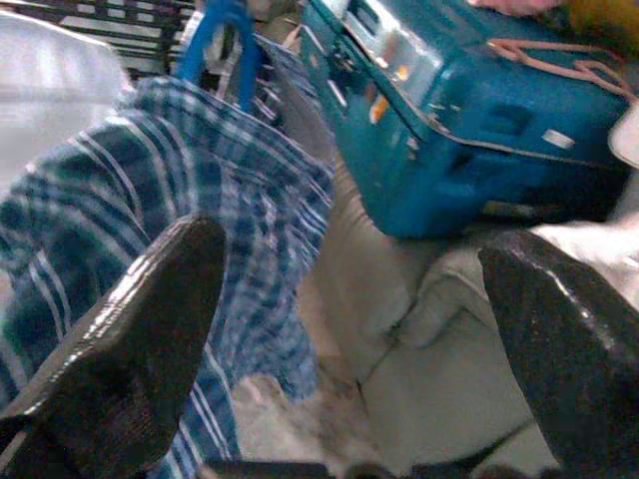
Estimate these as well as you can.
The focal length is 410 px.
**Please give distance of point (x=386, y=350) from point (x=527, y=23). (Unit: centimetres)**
55.8 centimetres

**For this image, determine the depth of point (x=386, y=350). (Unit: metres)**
0.705 metres

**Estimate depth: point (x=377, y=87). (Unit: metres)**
0.576 metres

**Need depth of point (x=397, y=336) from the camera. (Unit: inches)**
26.0 inches

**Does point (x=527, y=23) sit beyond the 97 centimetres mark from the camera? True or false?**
False

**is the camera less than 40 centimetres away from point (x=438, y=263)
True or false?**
False

